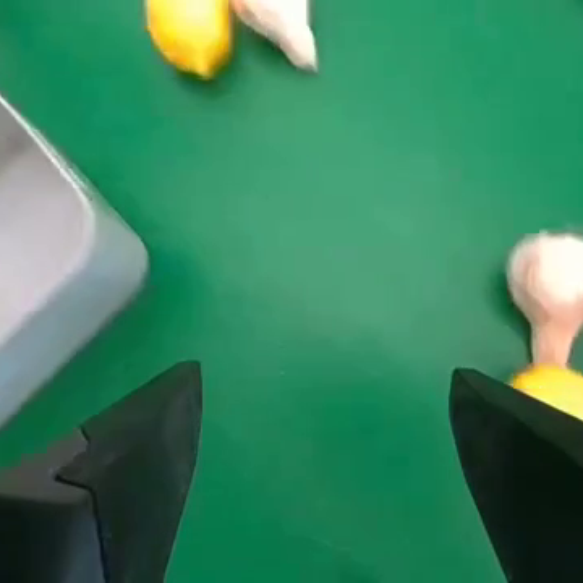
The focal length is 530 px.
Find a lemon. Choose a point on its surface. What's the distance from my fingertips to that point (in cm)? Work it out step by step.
Where the fingertips would meet: at (332, 385), depth ≈ 10.9 cm
Lemon: at (188, 23), depth ≈ 28.3 cm
Ahead = object depth − fingertip depth = 28.3 − 10.9 = 17.4 cm
Right of the fingertips ≈ -6.1 cm
Down from the fingertips ≈ -16.6 cm
Distance = √(ahead² + right² + down²) = √(17.4² + (-6.1)² + (-16.6)²) = 24.8 cm
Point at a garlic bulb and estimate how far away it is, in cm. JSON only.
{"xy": [559, 276], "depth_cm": 23.0}
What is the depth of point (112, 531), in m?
0.062
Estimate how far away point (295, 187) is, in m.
0.301
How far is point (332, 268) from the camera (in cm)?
29.0
